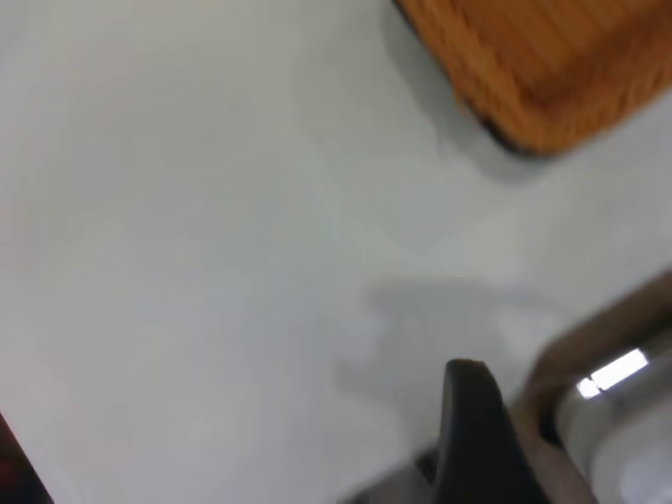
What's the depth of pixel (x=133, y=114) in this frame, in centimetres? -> Its depth is about 59.9 centimetres.
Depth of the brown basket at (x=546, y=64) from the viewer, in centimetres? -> It's about 53.0 centimetres away.
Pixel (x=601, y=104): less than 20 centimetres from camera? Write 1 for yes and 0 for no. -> 0
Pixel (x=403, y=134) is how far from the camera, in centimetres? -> I'd say 55.9 centimetres.
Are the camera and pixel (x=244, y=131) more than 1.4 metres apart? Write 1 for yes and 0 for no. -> 0
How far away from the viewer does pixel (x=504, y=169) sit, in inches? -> I'd estimate 21.5 inches.
